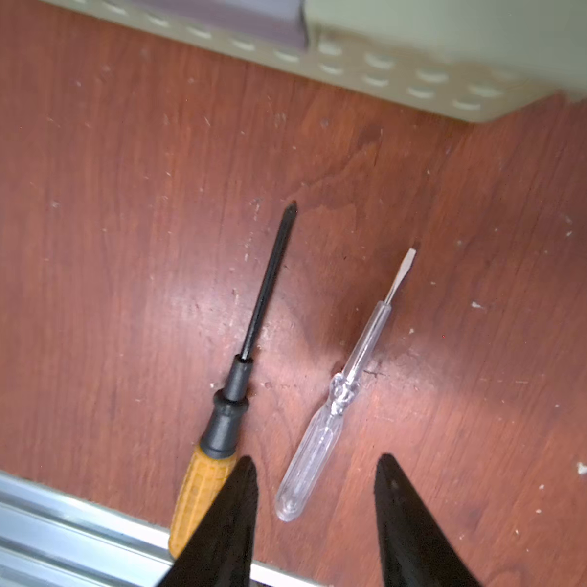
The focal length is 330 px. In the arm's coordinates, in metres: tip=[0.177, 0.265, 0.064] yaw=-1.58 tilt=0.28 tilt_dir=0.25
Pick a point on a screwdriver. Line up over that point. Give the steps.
Screwdriver: pixel (323, 431)
Going straight down, the gripper lands at: (332, 389)
Gap right in the picture ≈ -0.004 m
Gap up in the picture ≈ -0.019 m
Picture right, in the arm's axes = (cos(yaw), sin(yaw)) = (cos(-1.58), sin(-1.58)) = (-0.009, -1.000)
Picture up, in the arm's axes = (-sin(yaw), cos(yaw)) = (1.000, -0.009)
Move = gap right × picture right + gap up × picture up = -0.004 × (-0.009, -1.000) + (-0.019) × (1.000, -0.009) = (-0.019, 0.004) m
Target = tip + move = (0.177, 0.265) + (-0.019, 0.004) = (0.158, 0.269) m
Length of the move = √((-0.019)² + 0.004²) = 0.019 m
Lined up before the move (within 0.02 m)? 0.019 < 0.02, so yes
